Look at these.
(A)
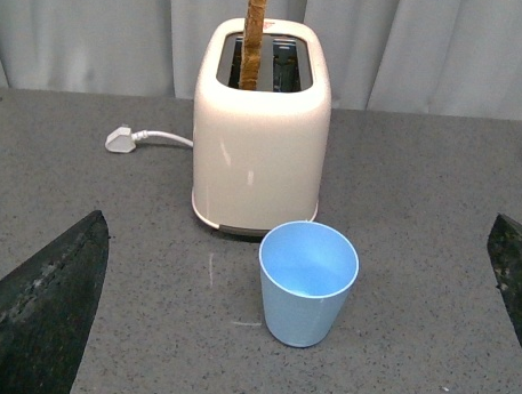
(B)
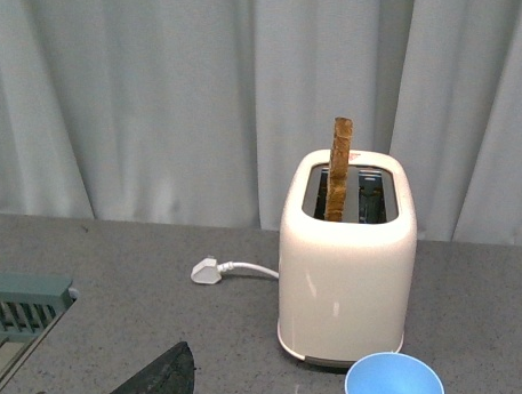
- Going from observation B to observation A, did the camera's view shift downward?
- Yes.
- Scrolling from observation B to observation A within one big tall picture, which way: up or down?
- Down.
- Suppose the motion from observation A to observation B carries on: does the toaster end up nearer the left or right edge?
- Right.
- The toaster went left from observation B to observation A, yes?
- Yes.
